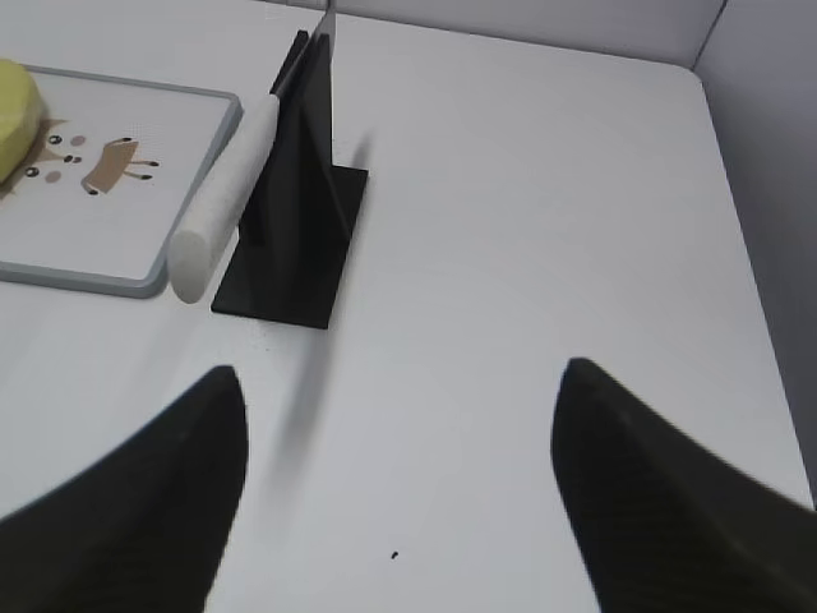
[request] Based on the image, should the gripper go left or right to approach the board at pixel column 106, row 181?
A: left
B: right
[reply] A
[request] If I jog the gripper right, will it be heading toward the handle at pixel column 199, row 239?
A: No
B: Yes
[reply] A
[request] To get to the board at pixel column 106, row 181, which way along the depth axis does the handle at pixel column 199, row 239 move, closer to the camera or farther from it?
A: farther
B: closer
[reply] A
